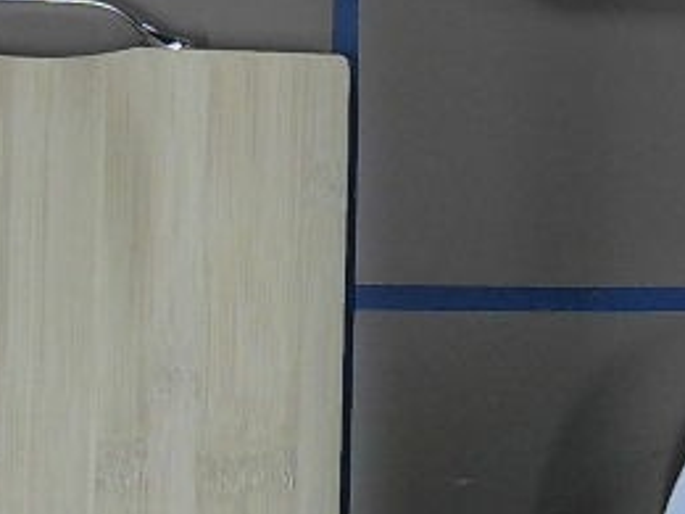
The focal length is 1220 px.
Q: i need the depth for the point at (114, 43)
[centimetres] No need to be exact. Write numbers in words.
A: forty-eight centimetres
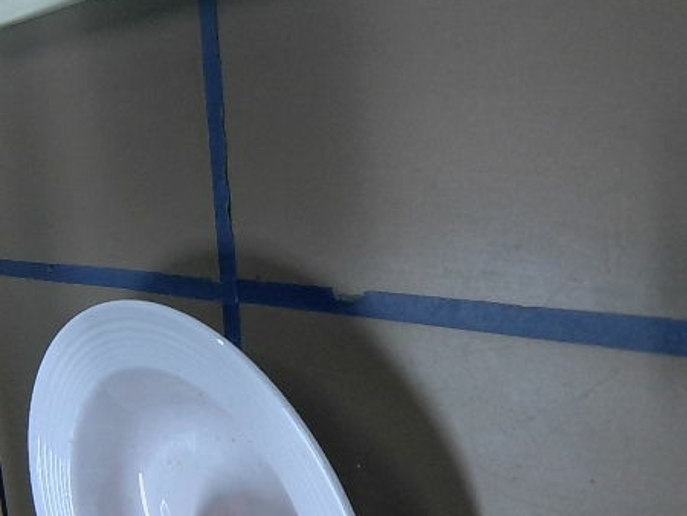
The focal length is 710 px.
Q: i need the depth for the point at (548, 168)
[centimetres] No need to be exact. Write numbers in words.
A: twenty centimetres
